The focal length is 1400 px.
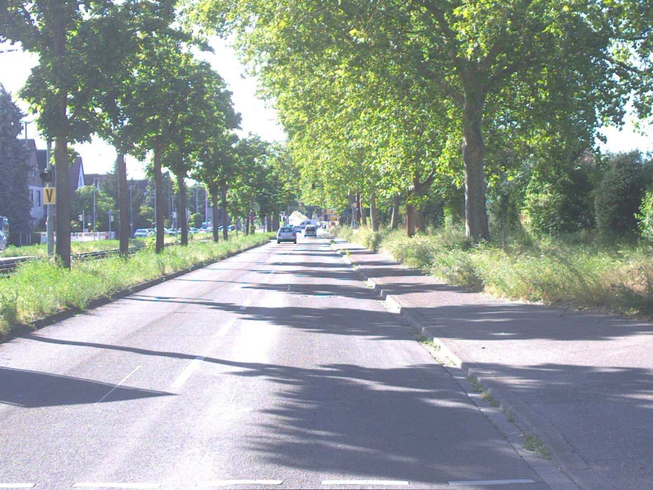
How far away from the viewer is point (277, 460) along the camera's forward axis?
8891 mm

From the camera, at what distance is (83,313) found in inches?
923

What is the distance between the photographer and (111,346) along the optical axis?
57.0 feet

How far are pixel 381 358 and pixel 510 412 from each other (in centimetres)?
466

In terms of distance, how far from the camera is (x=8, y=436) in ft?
32.8

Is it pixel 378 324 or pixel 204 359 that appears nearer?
pixel 204 359

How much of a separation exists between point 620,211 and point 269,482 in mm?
40118

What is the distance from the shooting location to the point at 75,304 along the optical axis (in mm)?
23742

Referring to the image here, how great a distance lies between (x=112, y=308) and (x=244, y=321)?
4.04 meters

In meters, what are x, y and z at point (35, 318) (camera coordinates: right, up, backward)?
(-4.18, -1.05, -20.11)

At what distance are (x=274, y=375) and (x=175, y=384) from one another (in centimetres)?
113

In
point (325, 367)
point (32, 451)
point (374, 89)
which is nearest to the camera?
point (32, 451)

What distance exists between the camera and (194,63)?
50.0 m

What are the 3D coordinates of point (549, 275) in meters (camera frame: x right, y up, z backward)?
(3.74, -0.51, -23.41)

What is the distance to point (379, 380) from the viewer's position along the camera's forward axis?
1345cm

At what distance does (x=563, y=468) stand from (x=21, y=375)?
708 cm

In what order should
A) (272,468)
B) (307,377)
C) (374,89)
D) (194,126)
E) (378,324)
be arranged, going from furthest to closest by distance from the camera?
(194,126) > (374,89) > (378,324) > (307,377) > (272,468)

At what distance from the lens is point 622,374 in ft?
41.8

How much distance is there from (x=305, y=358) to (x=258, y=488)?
25.0 ft

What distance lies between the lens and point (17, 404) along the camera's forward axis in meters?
11.8

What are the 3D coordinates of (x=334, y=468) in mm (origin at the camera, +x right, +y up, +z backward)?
(52, -1380, -8678)

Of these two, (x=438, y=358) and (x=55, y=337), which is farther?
(x=55, y=337)

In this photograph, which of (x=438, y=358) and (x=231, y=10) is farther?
(x=231, y=10)
